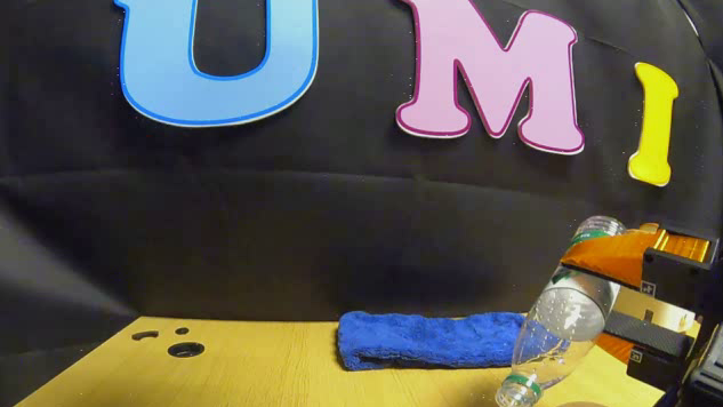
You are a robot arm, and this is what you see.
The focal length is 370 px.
Estimate how far from the lens the spot at (457, 292) is. Give it in m. Roughly 0.581 m
Which is nearest the camera out of the spot at (336, 118) and the spot at (409, 402)? The spot at (409, 402)
What's the z-distance of the spot at (372, 46) from the camera (m)? Roughly 0.484 m
Where along the depth axis is the spot at (406, 313), counting from the camera (m)? Roughly 0.584 m
Guess how far the spot at (55, 138) is from the lens. Give it in m. Roughly 0.408 m
For this image, determine the depth of the spot at (423, 257). Give it in m. Roughly 0.555 m
